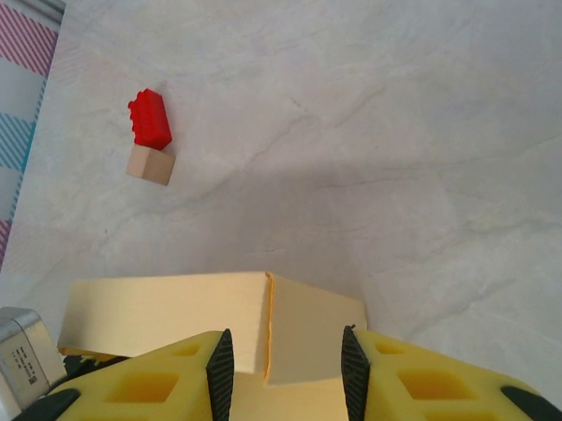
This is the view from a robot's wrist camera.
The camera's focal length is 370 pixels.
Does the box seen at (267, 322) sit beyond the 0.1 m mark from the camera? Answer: Yes
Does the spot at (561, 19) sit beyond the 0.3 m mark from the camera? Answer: No
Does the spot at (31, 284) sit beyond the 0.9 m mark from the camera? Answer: No
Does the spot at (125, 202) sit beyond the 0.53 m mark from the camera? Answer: No
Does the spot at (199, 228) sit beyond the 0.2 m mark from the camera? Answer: Yes
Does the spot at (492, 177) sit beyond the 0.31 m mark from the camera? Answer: No
